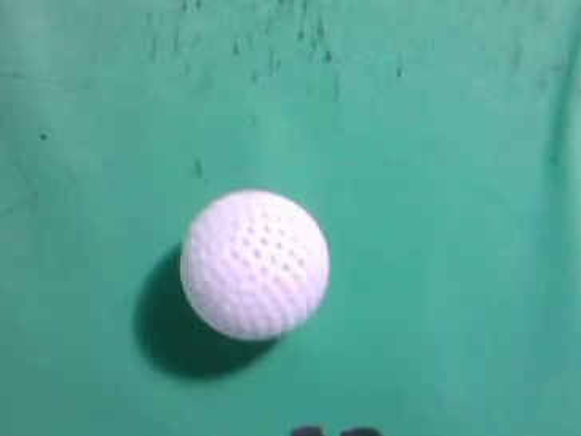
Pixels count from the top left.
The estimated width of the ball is 39 mm.
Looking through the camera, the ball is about 197 mm away.
